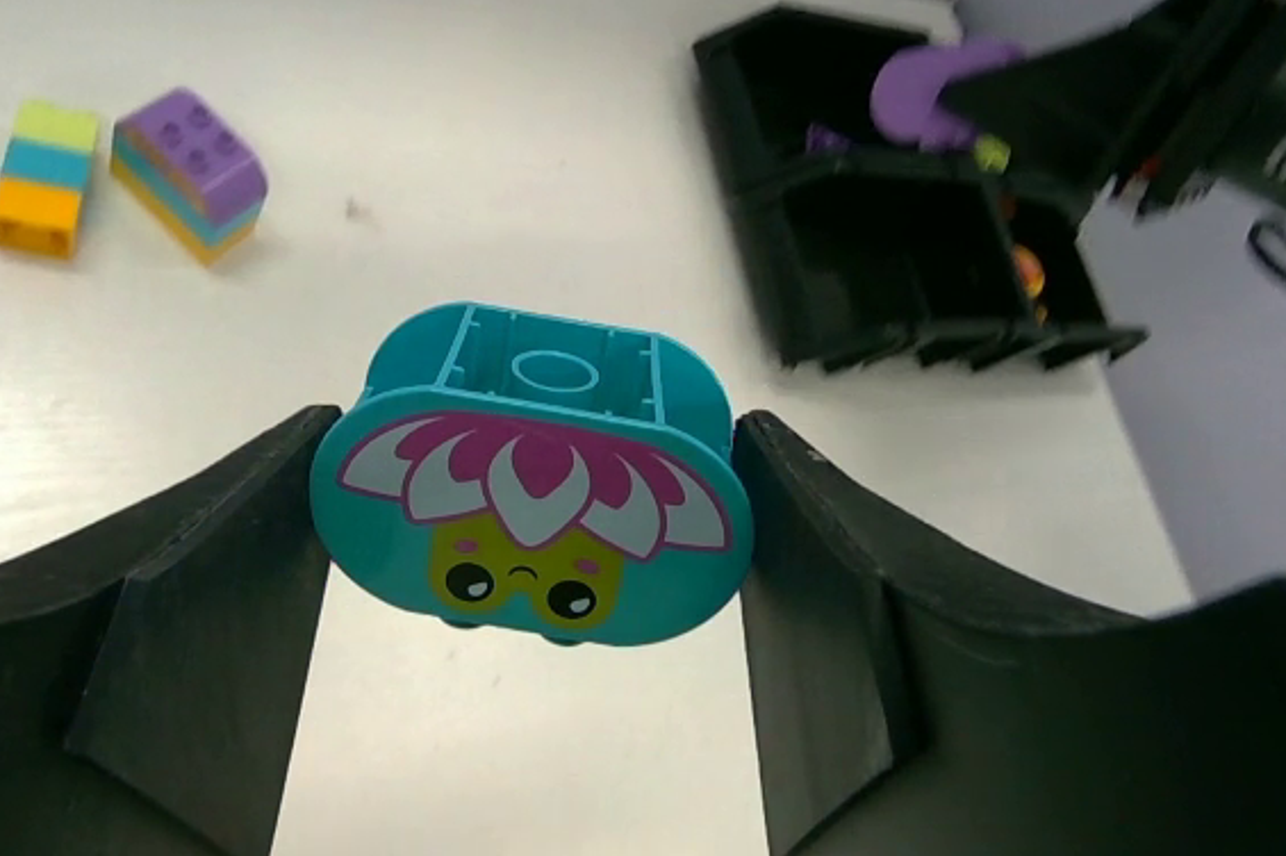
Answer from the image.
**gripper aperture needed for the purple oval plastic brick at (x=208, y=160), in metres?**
0.032

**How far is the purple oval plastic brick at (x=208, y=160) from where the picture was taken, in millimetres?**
379

